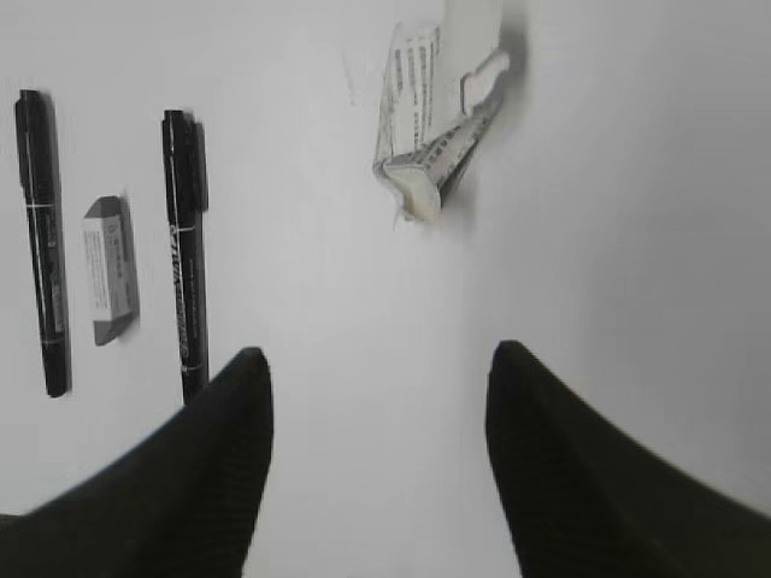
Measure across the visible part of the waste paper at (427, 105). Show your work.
Physical size ≈ 4.6 cm
Opposite edges: (381, 98), (495, 117)
Size in pixels = √((495 − 381)² + (117 − 98)²) = 116 px
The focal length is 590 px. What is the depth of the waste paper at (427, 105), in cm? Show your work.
Distance = focal length × physical size / size in pixels = 590 × 4.6 / 116 = 23.4 cm
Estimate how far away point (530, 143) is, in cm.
23.3
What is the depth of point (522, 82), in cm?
23.0
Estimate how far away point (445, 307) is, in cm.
25.0
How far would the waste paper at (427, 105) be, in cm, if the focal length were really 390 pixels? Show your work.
Distance = focal length × physical size / size in pixels = 390 × 4.6 / 116 = 15.5 cm
